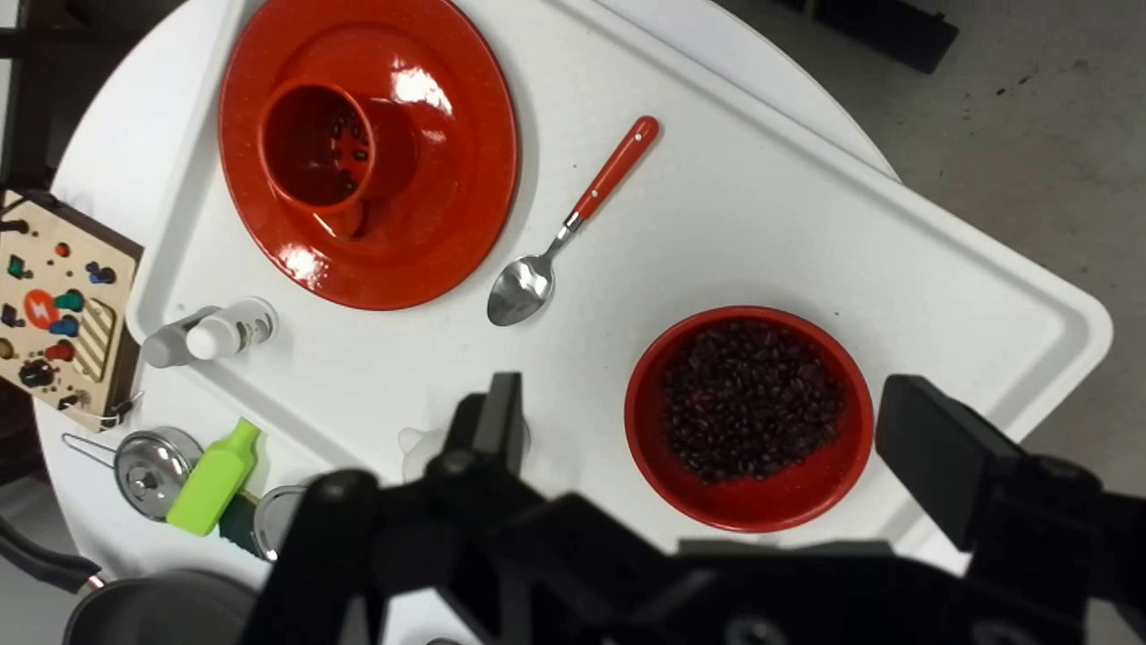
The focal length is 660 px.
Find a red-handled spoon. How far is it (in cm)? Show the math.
Pixel: (566, 231)
Opposite edges: (491, 322), (660, 135)
Apparent size = √((660 − 491)² + (322 − 135)²) = 252 px
True size ≈ 19.0 cm
Distance from the camera = focal length × true size ÷ apparent size = 660 × 19.0 ÷ 252 = 49.8 cm
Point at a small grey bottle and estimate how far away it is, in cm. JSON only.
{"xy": [167, 347], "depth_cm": 55.0}
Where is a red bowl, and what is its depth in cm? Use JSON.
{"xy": [762, 505], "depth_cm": 47.1}
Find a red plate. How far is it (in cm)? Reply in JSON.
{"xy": [457, 214], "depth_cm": 51.6}
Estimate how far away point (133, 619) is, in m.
0.72
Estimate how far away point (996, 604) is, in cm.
7.7
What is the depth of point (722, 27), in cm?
44.6
